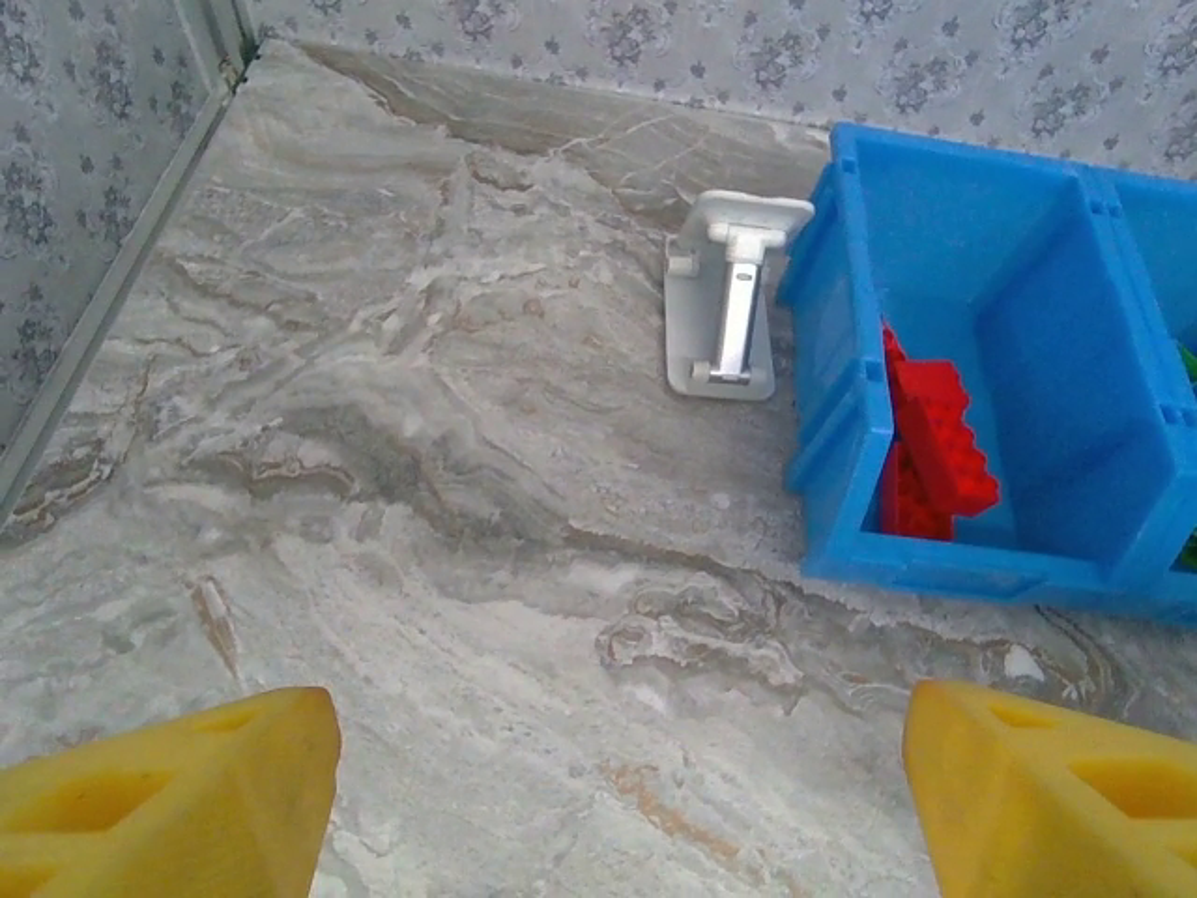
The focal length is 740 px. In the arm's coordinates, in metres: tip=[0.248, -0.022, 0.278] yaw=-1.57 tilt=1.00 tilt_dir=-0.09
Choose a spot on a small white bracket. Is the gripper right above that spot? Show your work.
Small white bracket: pixel (717, 322)
Going straight down, the gripper lands at: (536, 844)
Error right in the picture ≈ 0.096 m
Error up in the picture ≈ 0.288 m
Picture right, in the arm's axes = (cos(yaw), sin(yaw)) = (cos(-1.57), sin(-1.57)) = (0.001, -1.000)
Picture up, in the arm's axes = (-sin(yaw), cos(yaw)) = (1.000, 0.001)
Move = error right * picture right + error up * picture up = 0.096 * (0.001, -1.000) + 0.288 * (1.000, 0.001) = (0.288, -0.096) m
New position = tip + move = (0.248, -0.022) + (0.288, -0.096) = (0.536, -0.118) m
Distance to move = sqrt(0.288^2 + (-0.096)^2) = 0.304 m
Lined up (within 0.02 m)? 0.304 >= 0.02, so no
